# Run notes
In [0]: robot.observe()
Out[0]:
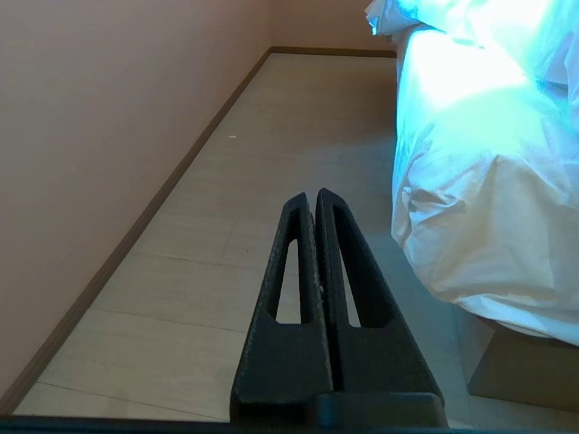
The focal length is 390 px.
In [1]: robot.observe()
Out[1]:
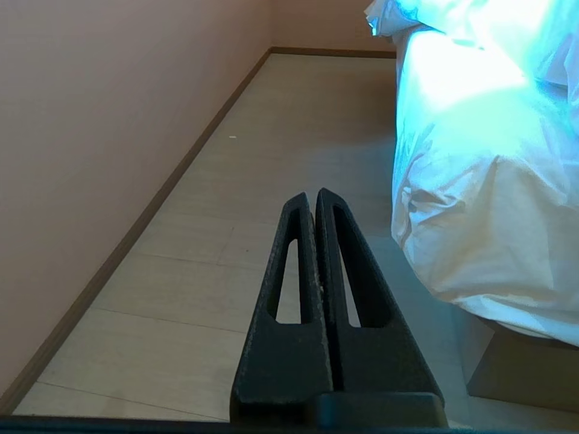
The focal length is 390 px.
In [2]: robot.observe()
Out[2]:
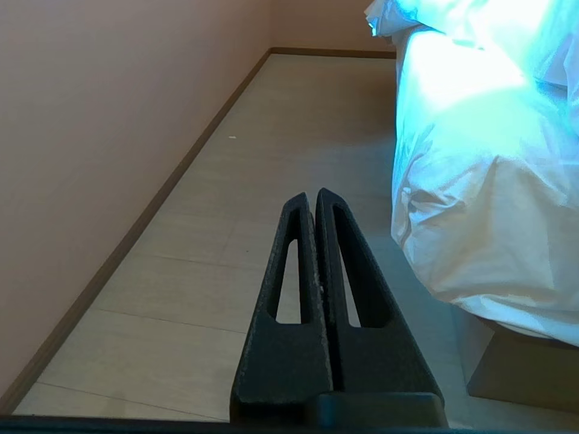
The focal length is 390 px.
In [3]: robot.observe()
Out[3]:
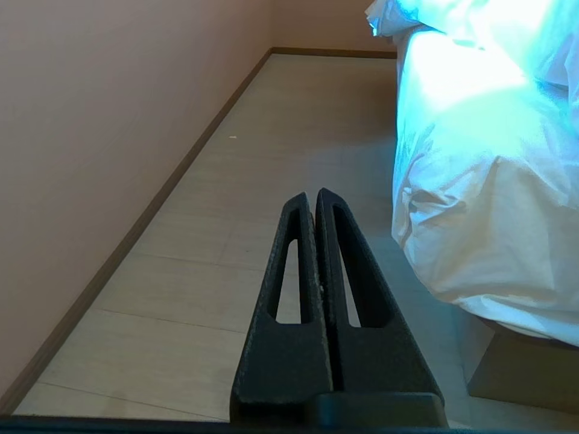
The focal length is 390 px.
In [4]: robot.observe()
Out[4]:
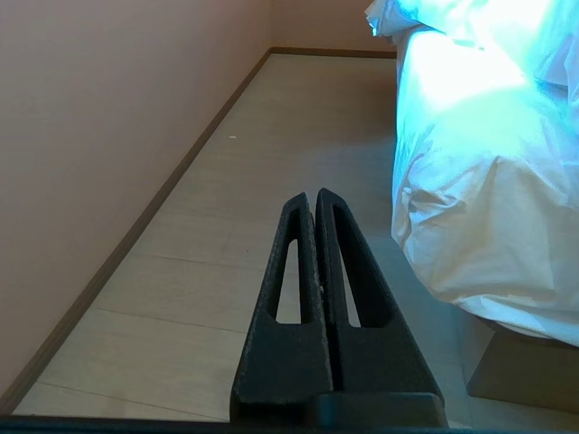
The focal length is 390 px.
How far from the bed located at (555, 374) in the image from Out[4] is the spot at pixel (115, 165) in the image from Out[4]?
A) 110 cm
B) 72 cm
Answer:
A)
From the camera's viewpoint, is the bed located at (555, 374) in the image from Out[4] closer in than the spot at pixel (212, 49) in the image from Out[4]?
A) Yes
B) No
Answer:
A)
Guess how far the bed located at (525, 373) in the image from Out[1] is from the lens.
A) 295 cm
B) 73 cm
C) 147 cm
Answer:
B)
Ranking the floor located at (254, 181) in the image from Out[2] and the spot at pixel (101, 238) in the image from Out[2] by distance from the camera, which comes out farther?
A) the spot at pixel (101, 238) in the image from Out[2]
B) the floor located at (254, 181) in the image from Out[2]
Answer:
B)
